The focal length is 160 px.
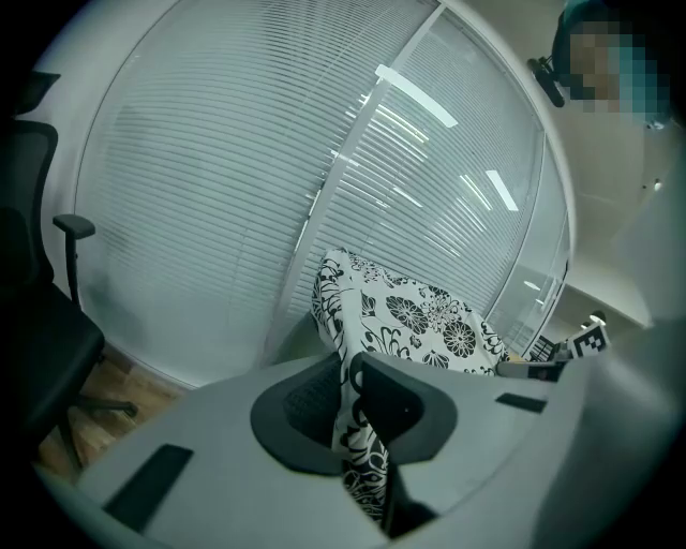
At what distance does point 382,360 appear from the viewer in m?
0.084

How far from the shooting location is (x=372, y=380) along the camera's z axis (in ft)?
0.256

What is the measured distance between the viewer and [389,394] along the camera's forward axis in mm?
67

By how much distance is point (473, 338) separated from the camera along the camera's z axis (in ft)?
0.785

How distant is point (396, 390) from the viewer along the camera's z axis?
63 mm

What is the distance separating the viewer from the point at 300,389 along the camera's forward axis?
6.2cm

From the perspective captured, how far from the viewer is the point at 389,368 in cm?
7.6

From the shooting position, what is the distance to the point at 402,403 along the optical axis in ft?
0.195

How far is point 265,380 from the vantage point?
0.208 feet
